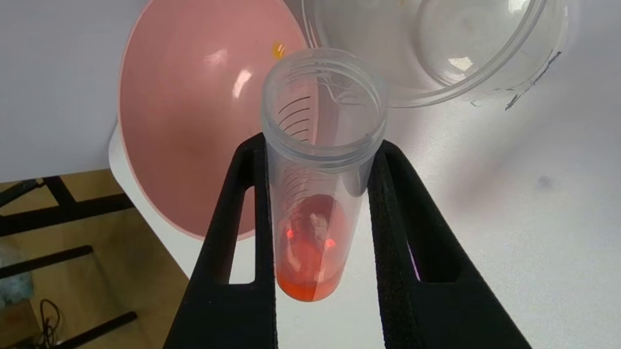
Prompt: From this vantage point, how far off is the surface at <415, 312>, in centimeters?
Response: 7.4

